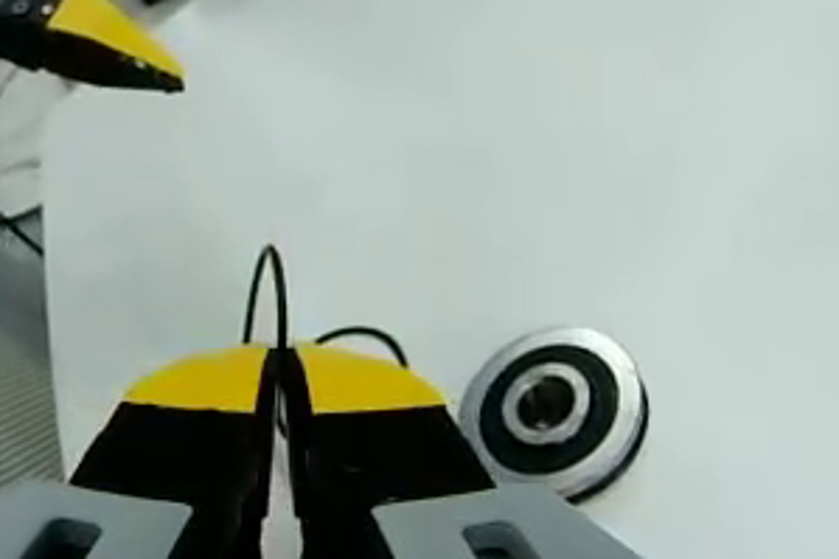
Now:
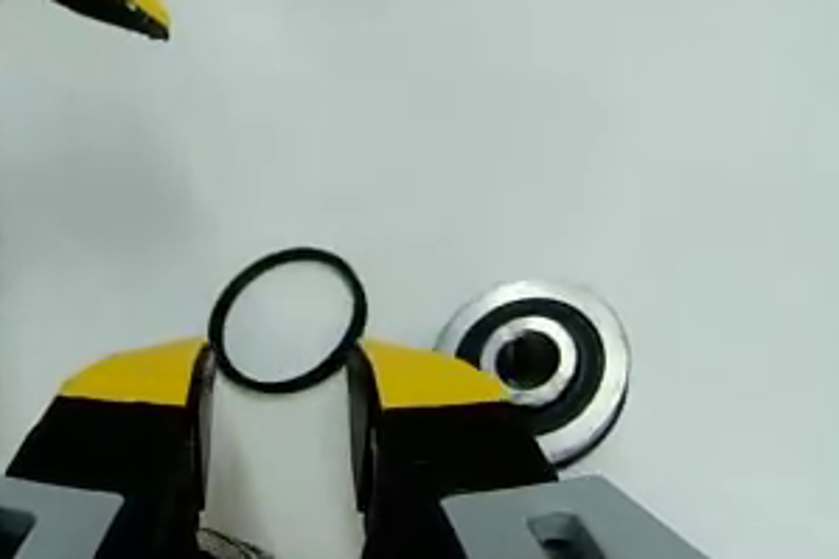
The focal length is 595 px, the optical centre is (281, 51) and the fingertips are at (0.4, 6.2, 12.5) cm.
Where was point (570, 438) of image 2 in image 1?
[585, 472]
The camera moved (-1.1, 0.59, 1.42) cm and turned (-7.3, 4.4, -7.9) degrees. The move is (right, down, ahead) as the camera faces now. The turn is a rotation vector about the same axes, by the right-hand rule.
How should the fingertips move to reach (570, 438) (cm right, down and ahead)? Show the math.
In image 1: (585, 472)
Lens distortion: significant, but it mostly cancels in the depth
With the camera's turn undone = (585, 472) rotated by (7.3, -4.4, 7.9) degrees = (460, 387)
Shift in x = 460 - 570 = -110 px
Pixels from centre = 460 - 281 = 179 px
Depth = (focal length * move right - pixels from centre * move ahead) / shift = (595 * (-1.1) - 179 * 1.42) / (-110) = (-654.5 - 254.18) / (-110) = -908.68 / (-110) = 8.3 cm
Right of the camera ≈ 5.3 cm
Down from the camera ≈ 7.1 cm
Offset = (right, down, depth) - fingertips = (5.3, 7.1, 8.3) - (0.4, 6.2, 12.5) = (4.9, 0.9, -4.2) cm
Is that point where the fingertips would close? maybe
